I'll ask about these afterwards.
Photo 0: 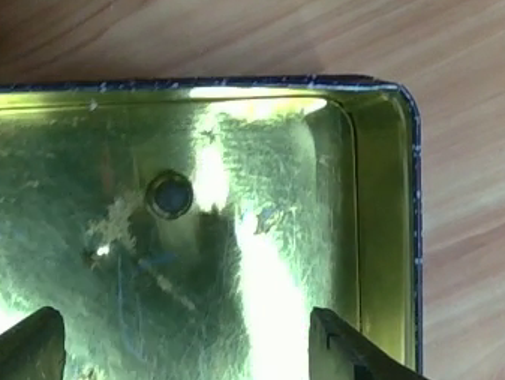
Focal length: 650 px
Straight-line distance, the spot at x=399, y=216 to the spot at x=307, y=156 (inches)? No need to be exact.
The vector from the spot at x=399, y=216 to the spot at x=307, y=156 has a length of 2 in.
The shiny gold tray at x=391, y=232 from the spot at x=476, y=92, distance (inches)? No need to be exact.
From the shiny gold tray at x=391, y=232 to the spot at x=476, y=92 it is 3 in.
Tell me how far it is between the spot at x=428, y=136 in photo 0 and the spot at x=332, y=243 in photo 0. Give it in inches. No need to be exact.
A straight line from the spot at x=428, y=136 in photo 0 to the spot at x=332, y=243 in photo 0 would be 2 in long.
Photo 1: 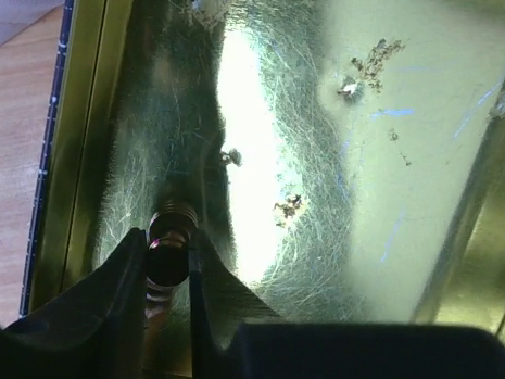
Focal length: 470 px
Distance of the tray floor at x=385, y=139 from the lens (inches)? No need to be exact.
The estimated depth of the tray floor at x=385, y=139 from the camera is 7 in.
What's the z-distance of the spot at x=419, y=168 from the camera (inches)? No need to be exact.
From where the picture was taken, the spot at x=419, y=168 is about 7 in away.
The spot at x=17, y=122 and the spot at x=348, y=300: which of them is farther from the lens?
Of the pair the spot at x=17, y=122 and the spot at x=348, y=300, the one farther out is the spot at x=348, y=300.
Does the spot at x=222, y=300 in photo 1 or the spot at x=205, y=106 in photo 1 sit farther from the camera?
For the spot at x=222, y=300 in photo 1 versus the spot at x=205, y=106 in photo 1, the deeper object is the spot at x=205, y=106 in photo 1.
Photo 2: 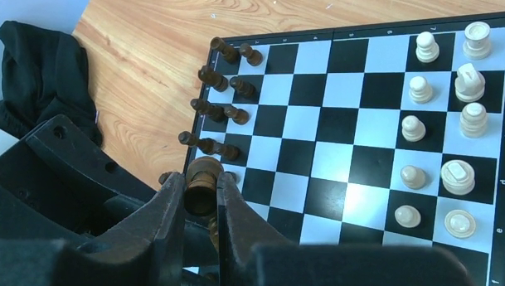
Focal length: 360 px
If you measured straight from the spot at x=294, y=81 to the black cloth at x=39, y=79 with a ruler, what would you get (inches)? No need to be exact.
The actual distance between the spot at x=294, y=81 and the black cloth at x=39, y=79 is close to 16 in.
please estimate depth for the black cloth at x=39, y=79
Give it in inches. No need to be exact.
The image puts the black cloth at x=39, y=79 at a depth of 20 in.
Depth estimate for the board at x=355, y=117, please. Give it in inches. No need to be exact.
The range from the camera to the board at x=355, y=117 is 12 in.
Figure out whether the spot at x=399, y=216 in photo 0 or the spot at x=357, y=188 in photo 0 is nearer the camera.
Between the spot at x=357, y=188 in photo 0 and the spot at x=399, y=216 in photo 0, the lens is nearest to the spot at x=399, y=216 in photo 0.
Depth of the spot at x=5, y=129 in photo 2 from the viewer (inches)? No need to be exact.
In camera coordinates, the spot at x=5, y=129 in photo 2 has a depth of 19 in.
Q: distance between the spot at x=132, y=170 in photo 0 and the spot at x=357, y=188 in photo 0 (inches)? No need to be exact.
Straight-line distance, the spot at x=132, y=170 in photo 0 to the spot at x=357, y=188 in photo 0: 3 in.
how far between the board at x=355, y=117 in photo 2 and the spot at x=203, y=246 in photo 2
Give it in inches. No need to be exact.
The vector from the board at x=355, y=117 in photo 2 to the spot at x=203, y=246 in photo 2 has a length of 7 in.
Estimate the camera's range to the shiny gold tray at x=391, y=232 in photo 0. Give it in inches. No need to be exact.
The camera depth at the shiny gold tray at x=391, y=232 in photo 0 is 7 in.
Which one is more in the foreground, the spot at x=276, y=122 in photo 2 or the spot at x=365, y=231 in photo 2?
Between the spot at x=276, y=122 in photo 2 and the spot at x=365, y=231 in photo 2, the one closer to the camera is the spot at x=365, y=231 in photo 2.
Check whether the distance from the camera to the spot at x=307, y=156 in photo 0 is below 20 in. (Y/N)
Y
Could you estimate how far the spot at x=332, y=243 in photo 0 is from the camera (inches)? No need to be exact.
The camera depth at the spot at x=332, y=243 in photo 0 is 9 in.
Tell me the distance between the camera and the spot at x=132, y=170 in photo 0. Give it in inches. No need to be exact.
By my estimate, the spot at x=132, y=170 in photo 0 is 8 in from the camera.
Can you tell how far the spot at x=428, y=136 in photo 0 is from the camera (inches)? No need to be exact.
The depth of the spot at x=428, y=136 in photo 0 is 9 in.
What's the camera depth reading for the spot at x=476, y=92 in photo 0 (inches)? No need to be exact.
The image puts the spot at x=476, y=92 in photo 0 at a depth of 9 in.
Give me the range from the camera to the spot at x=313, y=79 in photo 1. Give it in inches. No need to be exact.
The depth of the spot at x=313, y=79 in photo 1 is 6 in.
